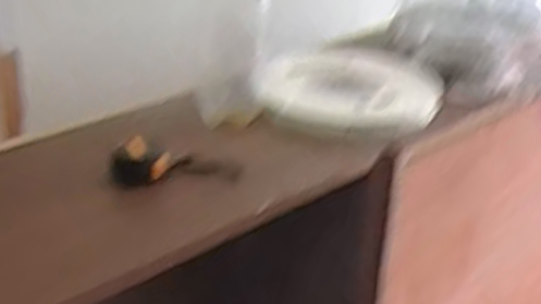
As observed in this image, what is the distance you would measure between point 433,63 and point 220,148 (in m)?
0.42

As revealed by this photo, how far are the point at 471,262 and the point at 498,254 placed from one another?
2.83 inches

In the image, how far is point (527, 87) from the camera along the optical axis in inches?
49.35

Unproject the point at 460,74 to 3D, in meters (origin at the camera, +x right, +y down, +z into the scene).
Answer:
(0.291, -0.118, 1.250)

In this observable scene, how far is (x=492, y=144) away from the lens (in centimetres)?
123.0

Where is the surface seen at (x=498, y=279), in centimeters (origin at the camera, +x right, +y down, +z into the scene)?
(40.1, 22.5, 143.7)

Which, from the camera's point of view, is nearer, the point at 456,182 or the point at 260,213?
the point at 260,213

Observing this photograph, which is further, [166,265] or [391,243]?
[391,243]

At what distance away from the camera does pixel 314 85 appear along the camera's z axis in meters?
1.26

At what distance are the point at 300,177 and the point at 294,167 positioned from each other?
0.086 ft

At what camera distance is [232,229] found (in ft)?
2.80

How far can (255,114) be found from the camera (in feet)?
3.60

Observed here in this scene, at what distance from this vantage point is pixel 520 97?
1248mm

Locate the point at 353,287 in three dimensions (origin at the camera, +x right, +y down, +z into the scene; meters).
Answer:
(0.131, 0.214, 1.291)

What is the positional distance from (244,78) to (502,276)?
1.986 ft

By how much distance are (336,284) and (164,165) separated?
46.8cm

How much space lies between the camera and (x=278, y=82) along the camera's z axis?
1206mm

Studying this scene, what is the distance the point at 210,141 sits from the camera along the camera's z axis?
1025mm

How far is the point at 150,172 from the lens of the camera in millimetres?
918

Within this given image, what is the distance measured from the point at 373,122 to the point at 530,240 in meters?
0.52

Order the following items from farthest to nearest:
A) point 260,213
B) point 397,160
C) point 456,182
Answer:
point 456,182
point 397,160
point 260,213

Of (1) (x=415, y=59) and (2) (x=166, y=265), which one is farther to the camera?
(1) (x=415, y=59)

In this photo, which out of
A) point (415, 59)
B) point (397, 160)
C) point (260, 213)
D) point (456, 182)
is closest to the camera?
point (260, 213)
